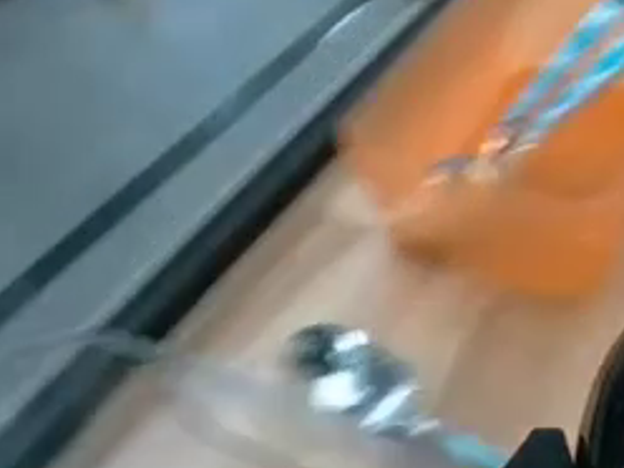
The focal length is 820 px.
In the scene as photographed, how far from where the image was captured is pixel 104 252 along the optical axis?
1804 mm

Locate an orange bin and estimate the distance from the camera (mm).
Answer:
[539,159], 411 mm

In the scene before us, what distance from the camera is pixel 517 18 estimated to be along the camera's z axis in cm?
46.3

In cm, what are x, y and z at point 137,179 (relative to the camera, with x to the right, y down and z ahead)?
(-37.1, -11.3, 196.3)

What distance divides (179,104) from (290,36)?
0.36 meters

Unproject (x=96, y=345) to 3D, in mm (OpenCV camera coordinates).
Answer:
(-91, 50, 384)

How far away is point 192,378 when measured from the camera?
0.38m

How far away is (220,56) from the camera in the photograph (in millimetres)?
2276

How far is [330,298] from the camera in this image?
394 mm

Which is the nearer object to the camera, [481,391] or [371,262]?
[481,391]

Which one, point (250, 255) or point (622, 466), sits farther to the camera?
point (250, 255)

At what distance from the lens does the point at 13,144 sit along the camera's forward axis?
2161mm

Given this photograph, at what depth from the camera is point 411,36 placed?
0.52 metres

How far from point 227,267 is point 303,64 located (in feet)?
5.95

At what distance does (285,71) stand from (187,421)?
6.134 feet

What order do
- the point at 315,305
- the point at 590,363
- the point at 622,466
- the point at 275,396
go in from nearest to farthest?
1. the point at 622,466
2. the point at 590,363
3. the point at 275,396
4. the point at 315,305

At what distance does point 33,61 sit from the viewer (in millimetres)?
2419

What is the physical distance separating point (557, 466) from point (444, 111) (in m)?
0.36
